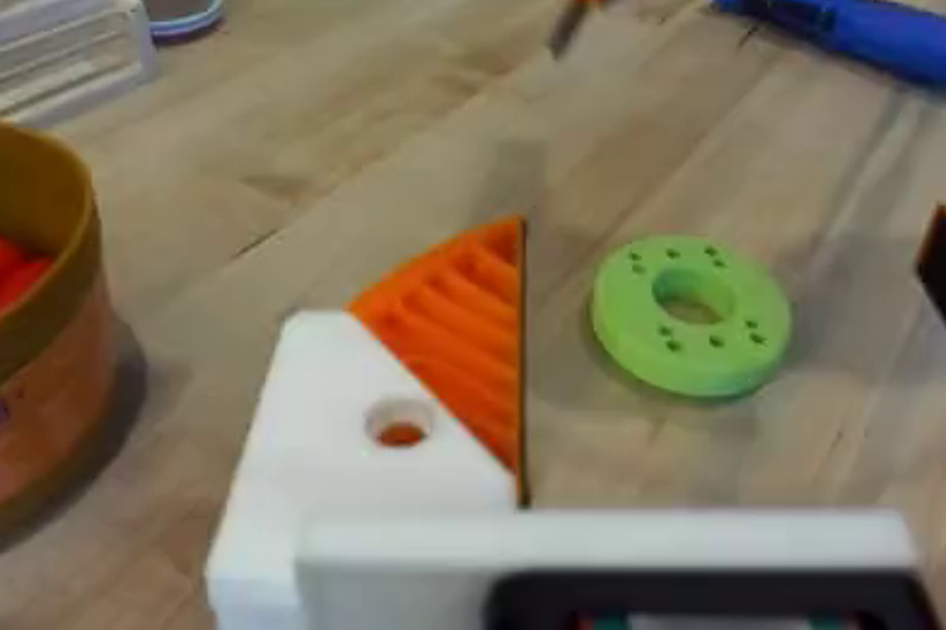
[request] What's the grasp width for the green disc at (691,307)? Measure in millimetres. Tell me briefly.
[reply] About 87 mm across.
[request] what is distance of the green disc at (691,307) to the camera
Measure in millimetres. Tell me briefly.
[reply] It's 408 mm away.
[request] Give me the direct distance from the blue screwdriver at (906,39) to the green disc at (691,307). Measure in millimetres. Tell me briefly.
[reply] About 304 mm apart.
